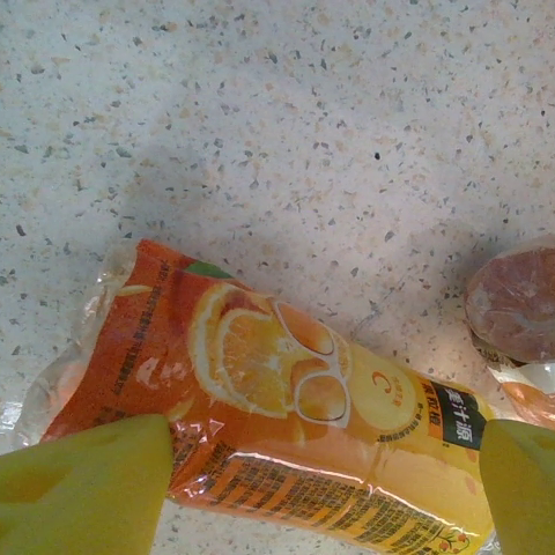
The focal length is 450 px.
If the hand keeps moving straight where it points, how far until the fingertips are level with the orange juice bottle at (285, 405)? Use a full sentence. Ignoring sideways offset, the orange juice bottle at (285, 405) is ahead of the fingertips along the gripper's pointing direction by 12 mm.
